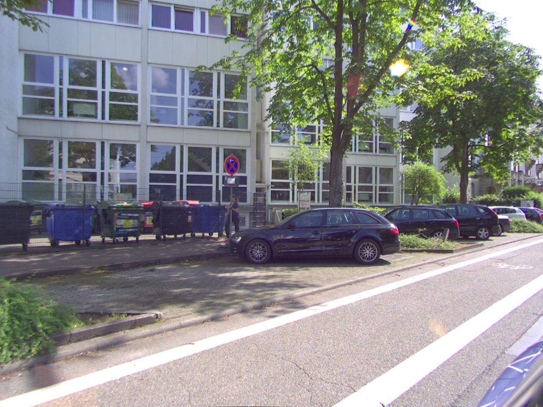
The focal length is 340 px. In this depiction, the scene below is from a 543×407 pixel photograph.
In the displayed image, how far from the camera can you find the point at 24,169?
47.1ft

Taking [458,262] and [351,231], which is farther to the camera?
[458,262]

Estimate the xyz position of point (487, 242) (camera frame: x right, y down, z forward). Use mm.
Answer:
(8402, 1464, 13818)

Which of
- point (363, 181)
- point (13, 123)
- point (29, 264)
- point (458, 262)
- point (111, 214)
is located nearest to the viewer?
point (29, 264)

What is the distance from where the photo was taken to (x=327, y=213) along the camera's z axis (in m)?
8.96

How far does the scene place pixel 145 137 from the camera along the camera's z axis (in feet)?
51.9

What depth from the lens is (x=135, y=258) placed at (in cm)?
882

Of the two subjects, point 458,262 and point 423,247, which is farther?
point 423,247

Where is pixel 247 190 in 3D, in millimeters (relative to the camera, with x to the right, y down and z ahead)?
(-1249, -631, 17411)

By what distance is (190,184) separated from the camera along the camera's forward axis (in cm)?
1655

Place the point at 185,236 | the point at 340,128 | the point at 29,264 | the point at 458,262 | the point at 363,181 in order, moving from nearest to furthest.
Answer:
the point at 29,264, the point at 458,262, the point at 340,128, the point at 185,236, the point at 363,181

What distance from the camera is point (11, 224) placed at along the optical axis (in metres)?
8.69

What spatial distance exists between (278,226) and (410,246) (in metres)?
4.96

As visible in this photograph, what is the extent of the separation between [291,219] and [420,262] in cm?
346

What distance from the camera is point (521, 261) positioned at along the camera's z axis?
952 cm

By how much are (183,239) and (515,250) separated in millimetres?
11523

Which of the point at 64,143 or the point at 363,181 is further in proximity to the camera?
the point at 363,181

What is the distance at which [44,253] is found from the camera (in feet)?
29.8

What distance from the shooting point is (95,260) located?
8309 mm

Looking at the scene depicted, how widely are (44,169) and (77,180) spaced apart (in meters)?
2.54

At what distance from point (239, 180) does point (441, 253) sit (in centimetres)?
985

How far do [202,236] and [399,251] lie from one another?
729 centimetres

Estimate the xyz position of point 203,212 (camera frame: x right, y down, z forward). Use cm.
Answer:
(-267, 34, 1306)
